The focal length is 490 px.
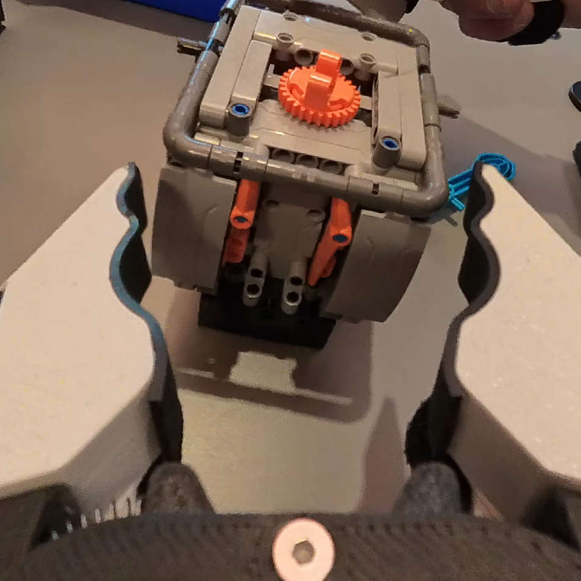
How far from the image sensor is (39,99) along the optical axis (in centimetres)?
27.6

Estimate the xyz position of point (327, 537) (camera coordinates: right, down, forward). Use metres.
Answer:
(0.004, 0.025, 0.055)

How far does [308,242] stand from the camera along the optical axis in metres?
0.157

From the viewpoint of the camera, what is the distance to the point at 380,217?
0.139 metres

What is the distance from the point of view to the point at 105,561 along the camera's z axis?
0.178 ft

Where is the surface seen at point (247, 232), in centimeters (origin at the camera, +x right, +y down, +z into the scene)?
(-1.3, -1.9, 15.4)

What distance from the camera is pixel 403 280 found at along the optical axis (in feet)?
0.513

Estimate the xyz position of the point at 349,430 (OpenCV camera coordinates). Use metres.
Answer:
(0.025, 0.055, 0.211)

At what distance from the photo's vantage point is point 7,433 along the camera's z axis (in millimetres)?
69

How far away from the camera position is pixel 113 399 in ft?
0.238

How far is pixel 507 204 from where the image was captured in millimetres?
106

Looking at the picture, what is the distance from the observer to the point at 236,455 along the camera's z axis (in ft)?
0.649
